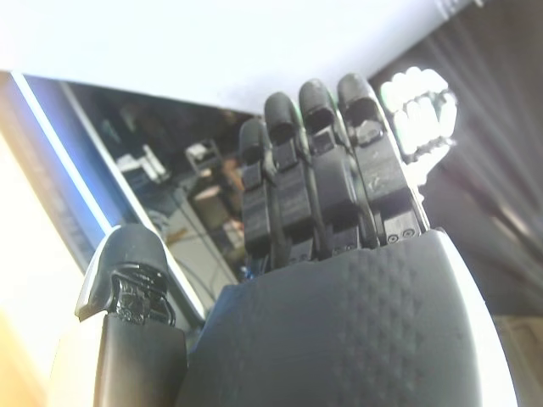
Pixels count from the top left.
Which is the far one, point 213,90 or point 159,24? point 213,90
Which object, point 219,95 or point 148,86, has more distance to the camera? point 219,95
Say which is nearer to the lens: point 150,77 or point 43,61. point 43,61
